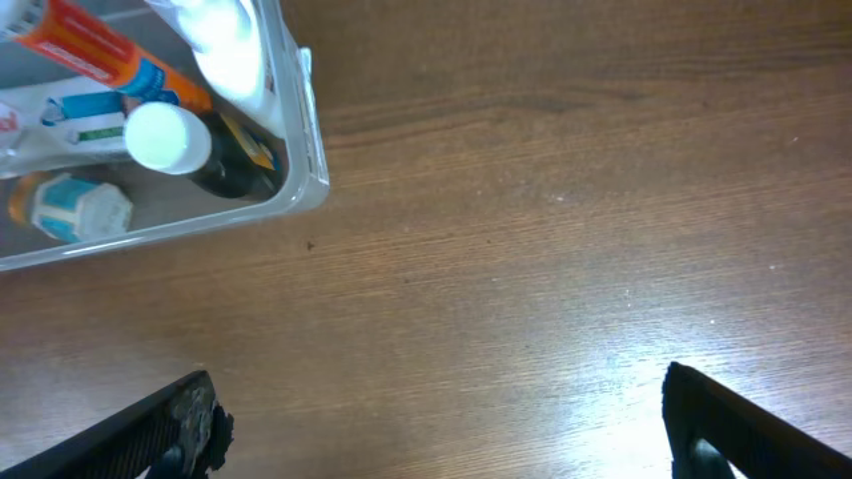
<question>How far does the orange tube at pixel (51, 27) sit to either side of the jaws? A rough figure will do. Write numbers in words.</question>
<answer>left six inches</answer>
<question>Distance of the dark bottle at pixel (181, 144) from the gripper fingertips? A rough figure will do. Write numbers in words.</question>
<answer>six inches</answer>
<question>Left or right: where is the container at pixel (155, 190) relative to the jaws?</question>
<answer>left</answer>
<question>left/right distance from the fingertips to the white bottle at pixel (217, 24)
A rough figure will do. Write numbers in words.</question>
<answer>left three inches</answer>
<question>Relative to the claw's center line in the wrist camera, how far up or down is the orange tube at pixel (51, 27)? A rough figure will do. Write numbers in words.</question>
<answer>up three inches</answer>
